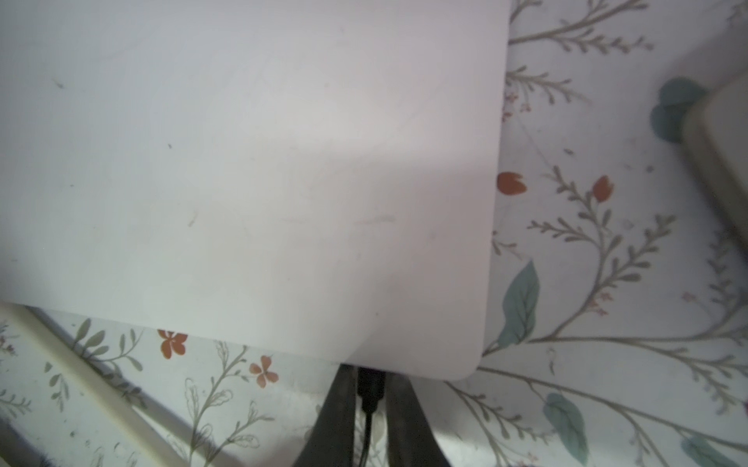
Q: left/right + up/down from the tool axis to the black charger plug at pixel column 370, row 390
A: left by 0.1 centimeters and down by 0.3 centimeters
